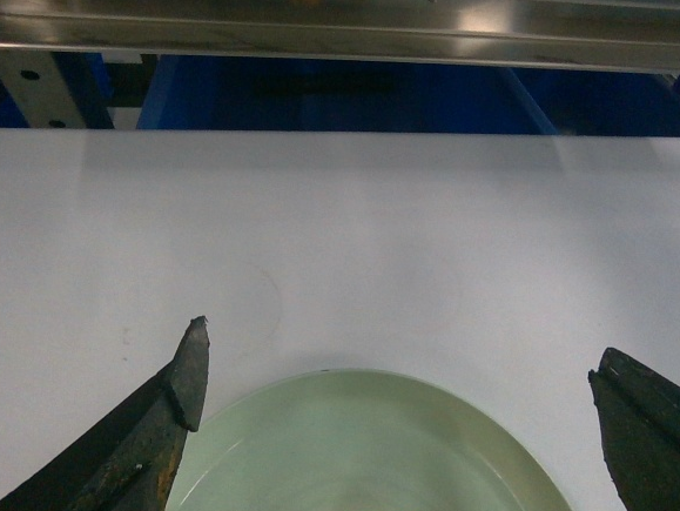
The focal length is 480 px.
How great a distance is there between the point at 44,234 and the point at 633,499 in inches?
10.83

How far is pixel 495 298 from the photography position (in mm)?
252

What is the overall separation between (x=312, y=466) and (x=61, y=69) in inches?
14.07

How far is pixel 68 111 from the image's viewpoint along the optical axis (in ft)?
1.297

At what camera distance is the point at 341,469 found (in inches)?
7.68

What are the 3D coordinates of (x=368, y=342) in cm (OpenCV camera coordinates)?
(1.4, 4.3, 23.1)

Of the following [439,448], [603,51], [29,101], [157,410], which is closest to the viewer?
[157,410]

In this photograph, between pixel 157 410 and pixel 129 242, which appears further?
pixel 129 242

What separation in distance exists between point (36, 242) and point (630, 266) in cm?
33.1

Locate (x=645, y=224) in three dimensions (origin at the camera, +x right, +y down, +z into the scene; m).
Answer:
(0.194, -0.020, 0.291)

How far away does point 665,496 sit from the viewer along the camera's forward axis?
7.7 centimetres

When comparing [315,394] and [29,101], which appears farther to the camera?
[29,101]

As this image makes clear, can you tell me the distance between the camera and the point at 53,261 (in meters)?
0.243

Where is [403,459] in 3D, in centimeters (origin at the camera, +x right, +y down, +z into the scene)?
(2.7, 8.8, 19.9)

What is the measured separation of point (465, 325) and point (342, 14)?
162mm

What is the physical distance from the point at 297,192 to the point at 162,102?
0.657 feet

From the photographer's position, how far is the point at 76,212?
0.261 meters

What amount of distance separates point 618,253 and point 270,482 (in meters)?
0.234

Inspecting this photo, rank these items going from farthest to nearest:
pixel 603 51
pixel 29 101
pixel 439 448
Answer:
pixel 29 101 → pixel 603 51 → pixel 439 448

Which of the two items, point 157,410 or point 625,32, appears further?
point 625,32

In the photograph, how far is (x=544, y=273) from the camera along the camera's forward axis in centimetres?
26.4

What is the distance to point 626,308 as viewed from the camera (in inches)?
10.09

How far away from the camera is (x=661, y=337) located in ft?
0.813
